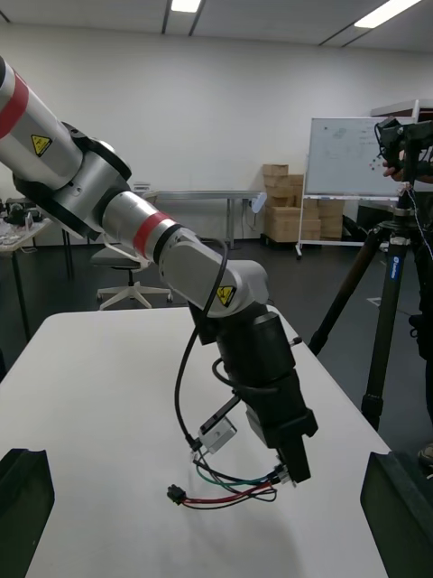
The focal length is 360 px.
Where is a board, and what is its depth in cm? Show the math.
Pixel: (337, 155)
Endpoints: (350, 118), (350, 194)
Apparent size = 194 - 118 = 76 px
True size ≈ 83.3 cm
Depth = focal length · true size / apparent size = 360 · 83.3 / 76 = 394.6 cm
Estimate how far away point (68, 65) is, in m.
4.03
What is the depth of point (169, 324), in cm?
105.3
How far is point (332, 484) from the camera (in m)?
0.52
